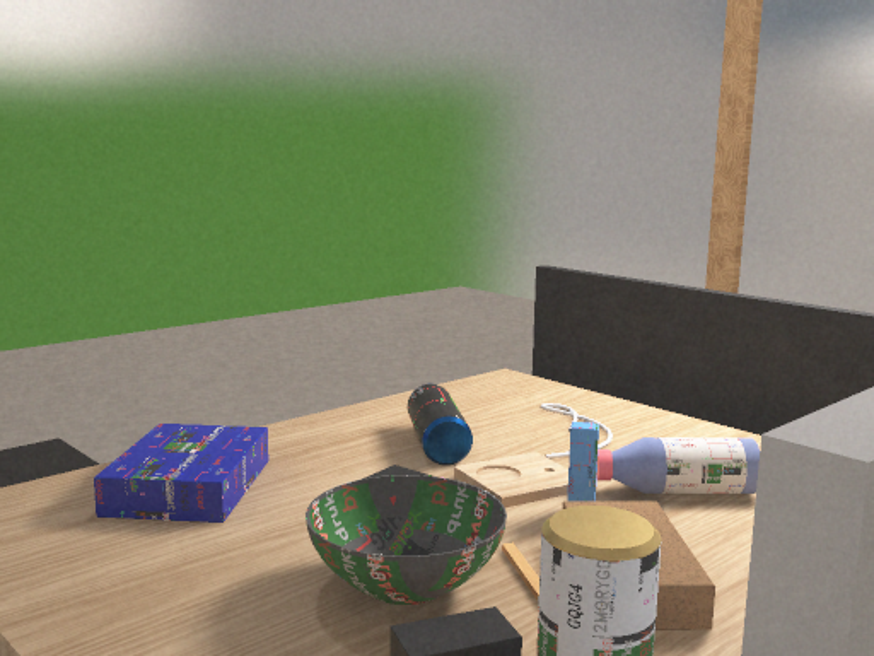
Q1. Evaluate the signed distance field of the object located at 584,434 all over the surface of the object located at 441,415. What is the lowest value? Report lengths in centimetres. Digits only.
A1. 13

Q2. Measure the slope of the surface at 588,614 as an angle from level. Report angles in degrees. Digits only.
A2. 90

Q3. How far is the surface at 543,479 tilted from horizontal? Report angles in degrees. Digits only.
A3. 2

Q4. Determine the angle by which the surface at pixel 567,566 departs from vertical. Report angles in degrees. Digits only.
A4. 0

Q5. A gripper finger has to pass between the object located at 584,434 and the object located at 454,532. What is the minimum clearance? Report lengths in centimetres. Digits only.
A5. 12

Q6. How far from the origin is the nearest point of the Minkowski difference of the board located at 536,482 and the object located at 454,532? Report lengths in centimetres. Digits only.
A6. 10

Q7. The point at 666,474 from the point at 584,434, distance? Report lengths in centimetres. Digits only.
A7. 10

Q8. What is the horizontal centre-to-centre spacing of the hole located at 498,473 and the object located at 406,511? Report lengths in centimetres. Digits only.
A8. 22

